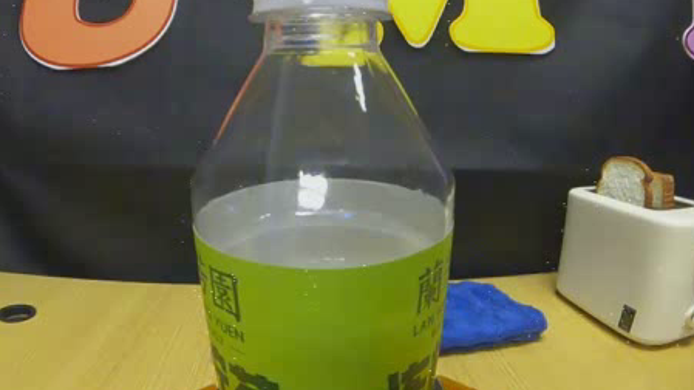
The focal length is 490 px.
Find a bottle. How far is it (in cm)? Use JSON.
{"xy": [323, 189], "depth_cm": 9.0}
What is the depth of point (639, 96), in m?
0.57
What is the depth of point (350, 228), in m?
0.09
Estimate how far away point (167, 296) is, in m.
0.55
